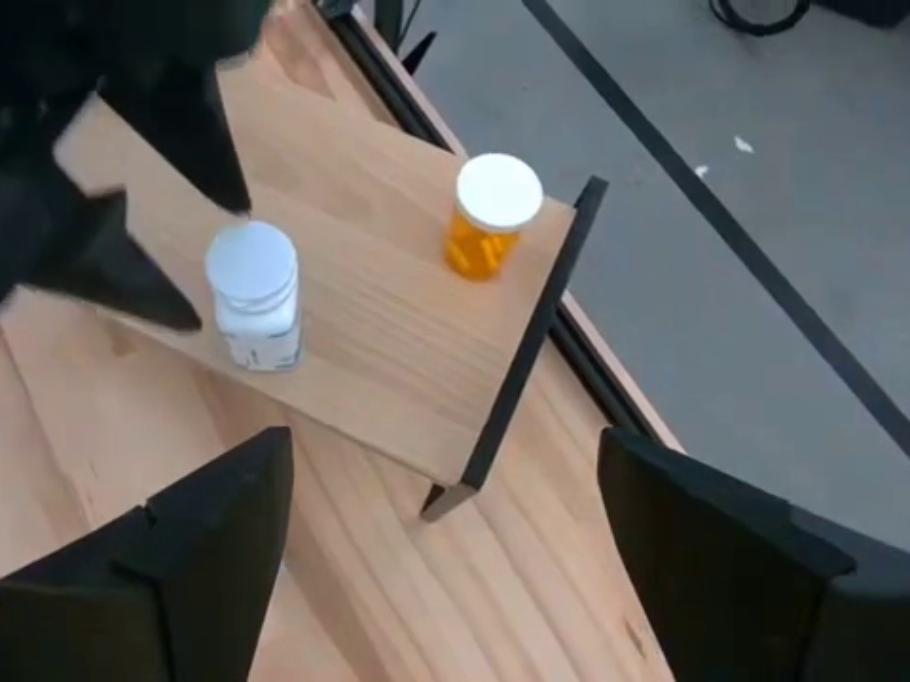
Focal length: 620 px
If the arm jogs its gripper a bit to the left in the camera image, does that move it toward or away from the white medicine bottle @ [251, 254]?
Toward

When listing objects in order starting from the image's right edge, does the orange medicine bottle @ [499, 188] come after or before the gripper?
Before

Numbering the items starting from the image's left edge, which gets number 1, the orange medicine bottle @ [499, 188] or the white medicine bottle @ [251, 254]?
The white medicine bottle

